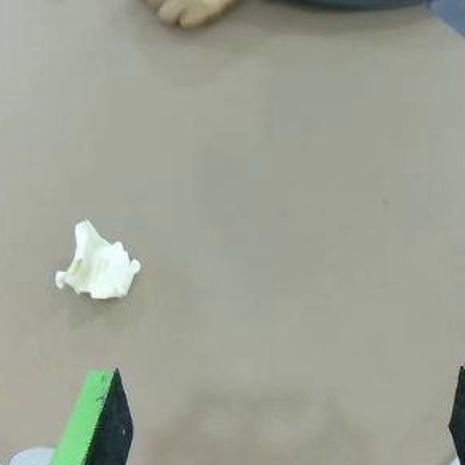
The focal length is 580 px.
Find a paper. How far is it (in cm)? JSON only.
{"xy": [103, 269], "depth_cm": 45.1}
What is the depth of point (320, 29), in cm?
55.9
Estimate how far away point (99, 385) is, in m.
0.123
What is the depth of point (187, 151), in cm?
50.1
